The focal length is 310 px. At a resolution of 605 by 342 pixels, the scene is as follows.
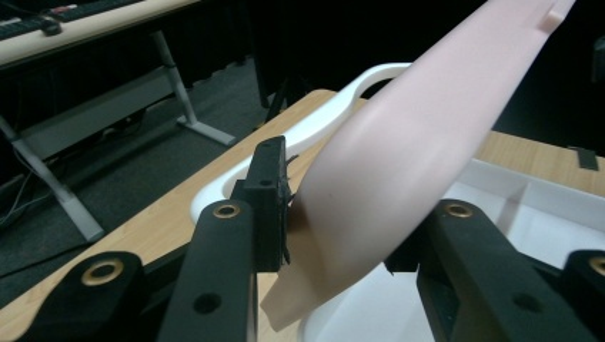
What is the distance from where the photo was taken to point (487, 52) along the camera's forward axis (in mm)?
81

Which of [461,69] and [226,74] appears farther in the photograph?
[226,74]

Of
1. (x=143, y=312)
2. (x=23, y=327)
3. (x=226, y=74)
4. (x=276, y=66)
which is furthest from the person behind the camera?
(x=226, y=74)

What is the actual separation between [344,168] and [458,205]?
1.25 inches

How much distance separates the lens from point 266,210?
8.3 centimetres

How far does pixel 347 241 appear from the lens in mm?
77

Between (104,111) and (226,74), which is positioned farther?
(226,74)

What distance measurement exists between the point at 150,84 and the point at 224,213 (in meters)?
1.831

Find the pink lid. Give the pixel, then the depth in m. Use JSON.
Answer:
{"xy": [400, 158], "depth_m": 0.070}

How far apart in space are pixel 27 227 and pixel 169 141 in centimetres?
75.9

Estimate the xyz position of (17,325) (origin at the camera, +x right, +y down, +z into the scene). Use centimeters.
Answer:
(-31.3, 17.0, 34.0)

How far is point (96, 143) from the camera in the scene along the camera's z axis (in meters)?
1.868

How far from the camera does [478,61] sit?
7.9 centimetres

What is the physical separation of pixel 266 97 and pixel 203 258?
5.120ft

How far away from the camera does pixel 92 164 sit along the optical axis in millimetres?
1728

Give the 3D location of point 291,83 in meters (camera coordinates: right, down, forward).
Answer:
(-0.050, -0.399, 1.401)

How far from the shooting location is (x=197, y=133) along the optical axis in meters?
1.851

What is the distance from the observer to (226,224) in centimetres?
7.2
